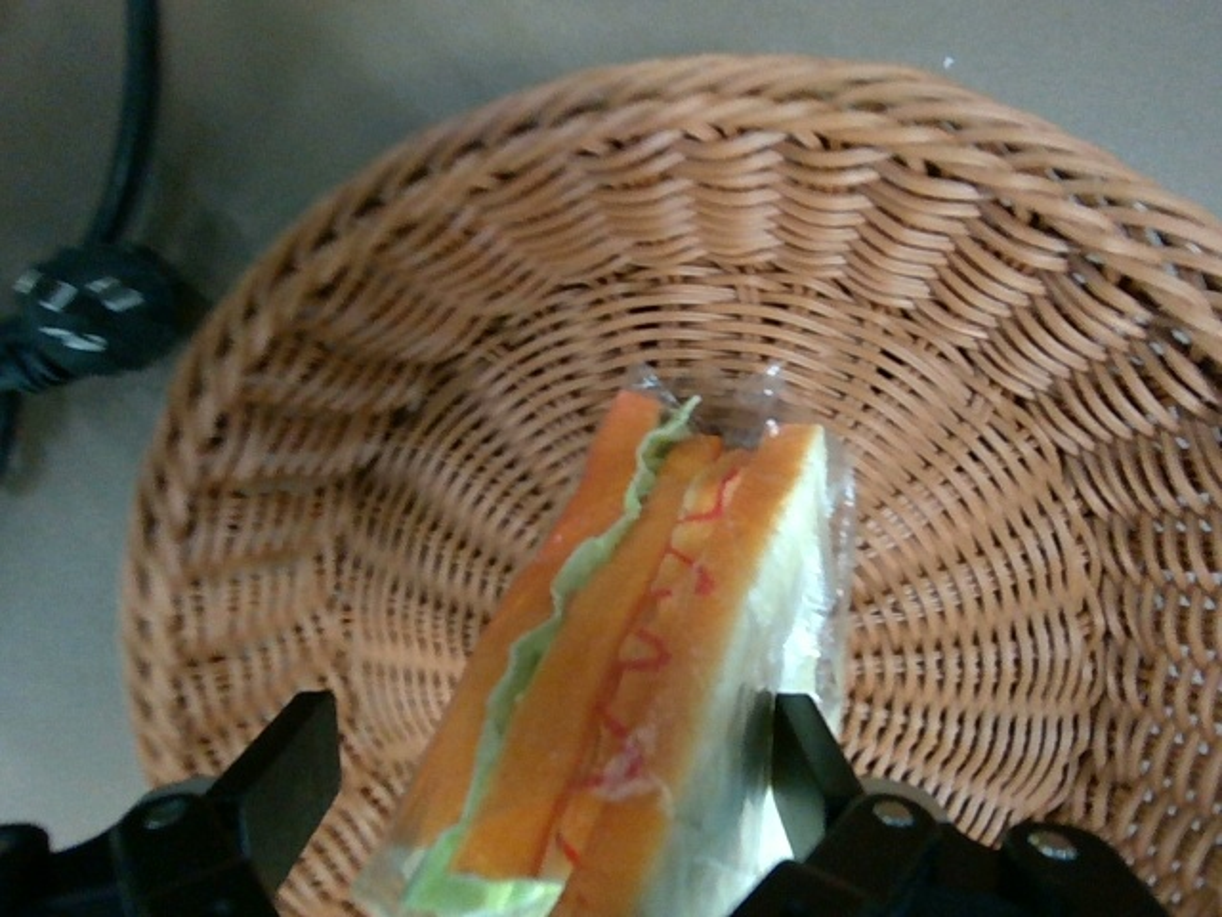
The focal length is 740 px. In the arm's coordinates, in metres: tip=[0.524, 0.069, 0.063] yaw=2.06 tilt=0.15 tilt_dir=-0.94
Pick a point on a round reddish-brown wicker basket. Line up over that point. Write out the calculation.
Round reddish-brown wicker basket: at (982, 297)
Spot straight below the gripper: (561, 705)
Offset right in the picture ≈ 0.092 m
Offset up in the picture ≈ 0.087 m
Picture right, in the arm's axes = (cos(yaw), sin(yaw)) = (cos(2.06), sin(2.06)) = (-0.470, 0.883)
Picture up, in the arm's axes = (-sin(yaw), cos(yaw)) = (-0.883, -0.470)
Move = offset right × picture right + offset up × picture up = 0.092 × (-0.470, 0.883) + 0.087 × (-0.883, -0.470) = (-0.120, 0.040) m
New position = tip + move = (0.524, 0.069) + (-0.120, 0.040) = (0.404, 0.109) m
Distance to move = √((-0.120)² + 0.040²) = 0.126 m
Already lined up (within 0.02 m)? 0.126 ≥ 0.02, so no
